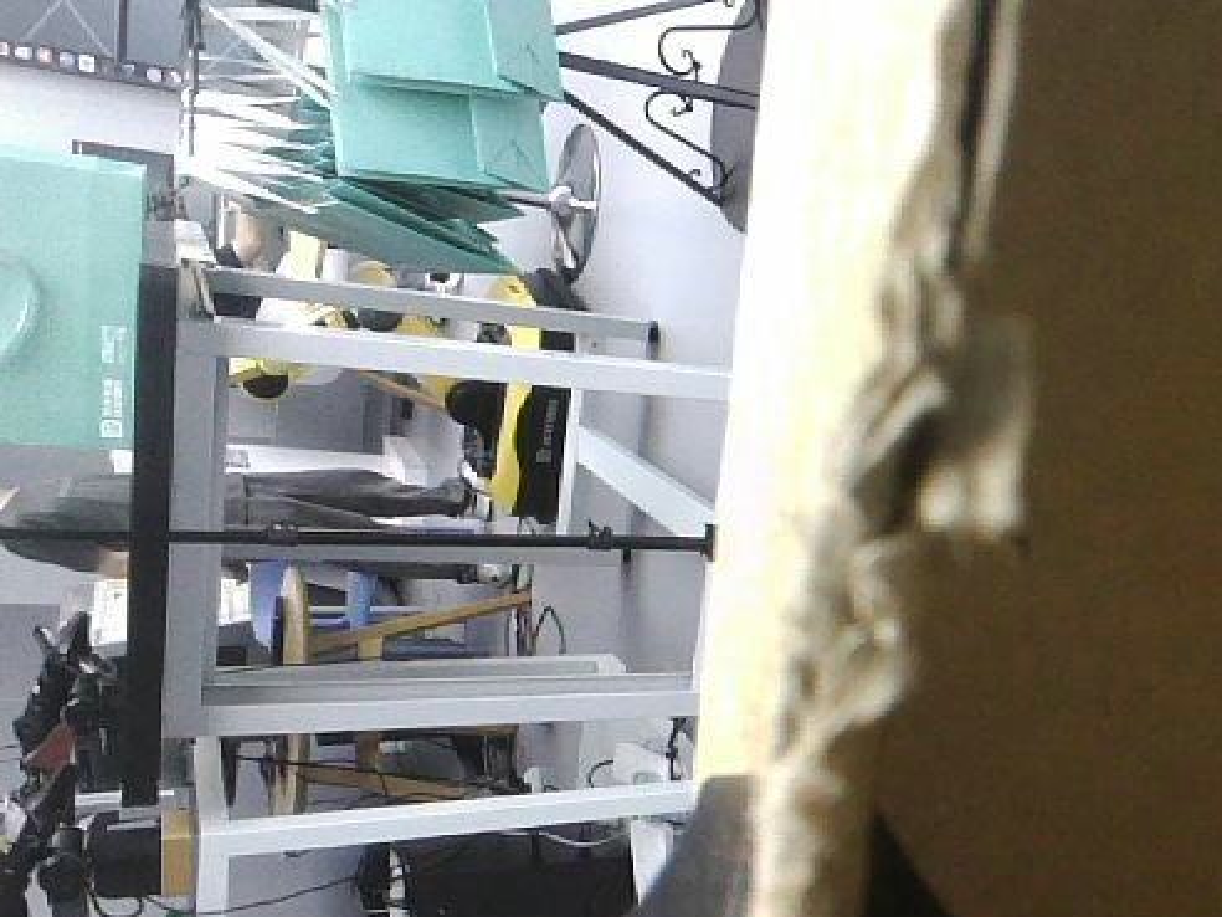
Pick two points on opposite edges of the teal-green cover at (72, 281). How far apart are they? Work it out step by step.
Physical span: about 42.6 cm
Opposite edges: (72, 157), (72, 446)
Span in the image = 446 - 157 = 289 px
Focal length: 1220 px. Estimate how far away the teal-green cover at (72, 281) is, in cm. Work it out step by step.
Depth = focal length * physical span / span in the image = 1220 * 42.6 / 289 = 179.8 cm
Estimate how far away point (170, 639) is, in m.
1.72
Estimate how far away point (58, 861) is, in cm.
173.6
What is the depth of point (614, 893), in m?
2.28
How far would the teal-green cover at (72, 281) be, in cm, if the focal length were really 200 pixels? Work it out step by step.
Depth = focal length * physical span / span in the image = 200 * 42.6 / 289 = 29.5 cm
